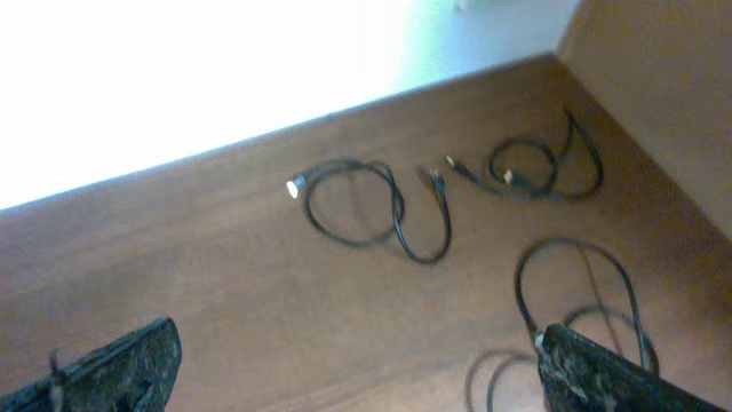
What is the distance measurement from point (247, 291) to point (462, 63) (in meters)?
0.504

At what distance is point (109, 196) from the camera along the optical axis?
1.819ft

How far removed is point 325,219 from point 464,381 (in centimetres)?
27.0

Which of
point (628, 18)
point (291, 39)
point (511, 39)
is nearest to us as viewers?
point (291, 39)

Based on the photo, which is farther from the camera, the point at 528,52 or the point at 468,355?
the point at 528,52

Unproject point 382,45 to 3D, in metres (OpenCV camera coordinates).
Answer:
(0.029, -0.236, 0.546)

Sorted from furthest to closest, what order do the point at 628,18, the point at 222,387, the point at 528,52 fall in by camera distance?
1. the point at 528,52
2. the point at 628,18
3. the point at 222,387

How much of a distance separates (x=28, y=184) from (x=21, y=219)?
0.183 feet

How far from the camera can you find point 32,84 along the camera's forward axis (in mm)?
419

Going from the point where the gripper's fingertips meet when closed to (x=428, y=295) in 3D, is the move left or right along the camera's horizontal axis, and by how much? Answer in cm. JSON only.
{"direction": "right", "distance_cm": 8.3}

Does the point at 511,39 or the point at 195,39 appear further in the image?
the point at 511,39

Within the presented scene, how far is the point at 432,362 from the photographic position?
0.432m

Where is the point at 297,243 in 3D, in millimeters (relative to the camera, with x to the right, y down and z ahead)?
(-89, 52, 511)

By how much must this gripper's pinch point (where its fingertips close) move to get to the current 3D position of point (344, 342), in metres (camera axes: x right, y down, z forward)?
(-0.021, 0.130, 0.350)

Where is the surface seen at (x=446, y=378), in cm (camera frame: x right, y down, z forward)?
(9.6, 19.8, 42.3)

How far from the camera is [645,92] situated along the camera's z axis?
0.556 meters

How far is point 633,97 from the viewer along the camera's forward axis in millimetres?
578

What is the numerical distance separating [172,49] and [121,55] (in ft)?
0.180

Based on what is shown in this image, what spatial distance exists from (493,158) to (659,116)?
247mm

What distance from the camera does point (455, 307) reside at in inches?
18.24

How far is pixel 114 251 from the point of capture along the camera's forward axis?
511mm

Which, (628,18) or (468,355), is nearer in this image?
(468,355)

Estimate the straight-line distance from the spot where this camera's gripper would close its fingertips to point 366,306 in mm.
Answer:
383

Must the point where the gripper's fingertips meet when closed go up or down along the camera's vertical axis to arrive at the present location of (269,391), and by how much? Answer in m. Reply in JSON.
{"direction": "down", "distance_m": 0.177}

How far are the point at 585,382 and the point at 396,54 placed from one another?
561 mm

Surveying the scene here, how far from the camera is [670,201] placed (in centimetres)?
53.4

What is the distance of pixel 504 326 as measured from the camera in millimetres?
450
